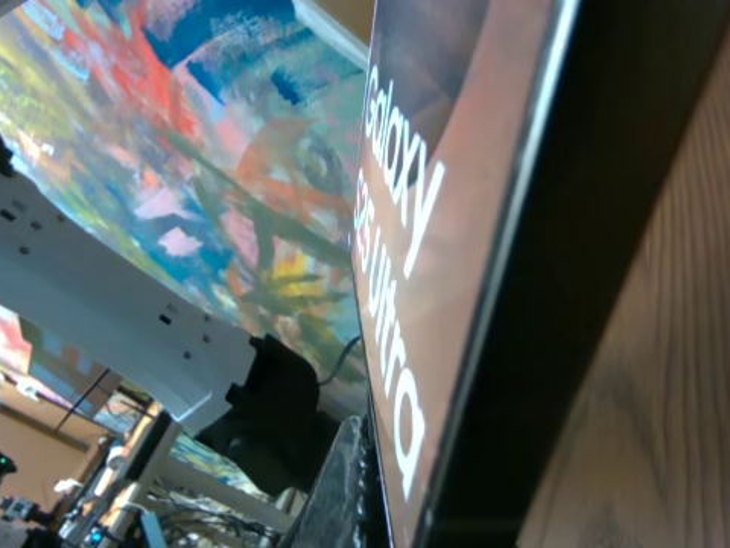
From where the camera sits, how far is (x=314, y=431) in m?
0.374

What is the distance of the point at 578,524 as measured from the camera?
26.3 cm

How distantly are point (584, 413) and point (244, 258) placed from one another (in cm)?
109.9

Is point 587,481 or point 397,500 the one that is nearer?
point 397,500

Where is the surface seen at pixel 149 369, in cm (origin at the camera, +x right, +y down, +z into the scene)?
(-14.0, 6.2, 32.2)

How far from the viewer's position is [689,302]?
0.283m

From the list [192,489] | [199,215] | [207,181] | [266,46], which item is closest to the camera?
[266,46]

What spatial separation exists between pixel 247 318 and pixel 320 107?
0.850 m

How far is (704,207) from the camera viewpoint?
312 millimetres

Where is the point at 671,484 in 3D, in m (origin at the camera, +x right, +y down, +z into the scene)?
(0.148, 0.102, 0.235)

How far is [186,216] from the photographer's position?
1239 mm

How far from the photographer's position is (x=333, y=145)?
3.007ft

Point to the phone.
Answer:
[498, 183]

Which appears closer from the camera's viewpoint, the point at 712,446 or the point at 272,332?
the point at 712,446

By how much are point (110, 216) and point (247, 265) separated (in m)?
0.405

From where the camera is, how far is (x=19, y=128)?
1.173 metres

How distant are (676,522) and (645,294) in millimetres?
139

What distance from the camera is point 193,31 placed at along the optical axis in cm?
82.5
